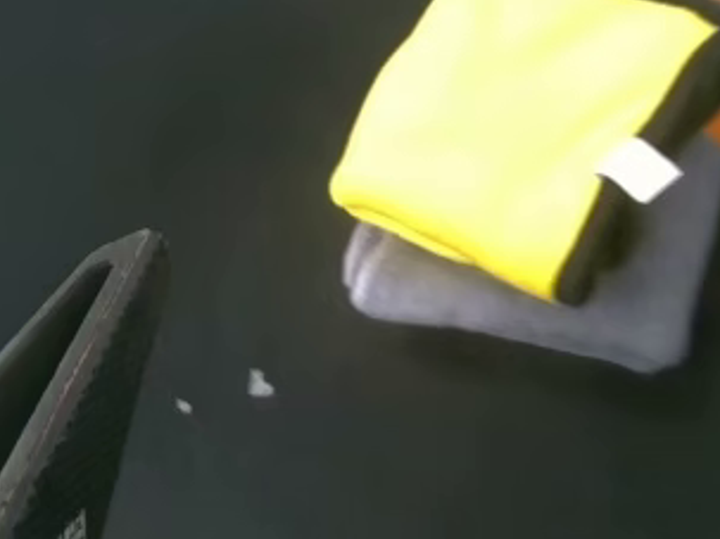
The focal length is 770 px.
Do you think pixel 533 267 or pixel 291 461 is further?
pixel 291 461

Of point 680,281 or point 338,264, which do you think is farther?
point 338,264

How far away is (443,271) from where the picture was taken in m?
0.339

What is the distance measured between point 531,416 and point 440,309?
0.063 meters

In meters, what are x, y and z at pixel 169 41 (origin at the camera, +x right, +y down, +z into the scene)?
(-0.141, -0.170, 0.588)

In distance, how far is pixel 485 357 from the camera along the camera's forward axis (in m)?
0.361

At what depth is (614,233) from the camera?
0.289 metres

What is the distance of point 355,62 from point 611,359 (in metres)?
0.263

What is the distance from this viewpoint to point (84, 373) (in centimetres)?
9.4

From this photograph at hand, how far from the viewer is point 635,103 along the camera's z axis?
0.295m

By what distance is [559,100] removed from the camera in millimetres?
310

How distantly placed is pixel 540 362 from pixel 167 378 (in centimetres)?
20.8

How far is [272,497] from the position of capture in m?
0.370

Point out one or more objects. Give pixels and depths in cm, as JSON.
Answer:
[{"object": "grey towel", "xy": [602, 305], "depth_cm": 30.9}, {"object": "yellow towel", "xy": [523, 131], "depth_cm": 31.1}]

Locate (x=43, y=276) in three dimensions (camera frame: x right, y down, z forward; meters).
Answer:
(-0.209, 0.005, 0.520)

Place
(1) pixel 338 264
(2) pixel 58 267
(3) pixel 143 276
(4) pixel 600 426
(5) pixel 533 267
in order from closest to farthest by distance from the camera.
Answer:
(3) pixel 143 276 < (5) pixel 533 267 < (4) pixel 600 426 < (1) pixel 338 264 < (2) pixel 58 267

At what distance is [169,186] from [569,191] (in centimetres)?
30.1

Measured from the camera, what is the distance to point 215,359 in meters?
0.426
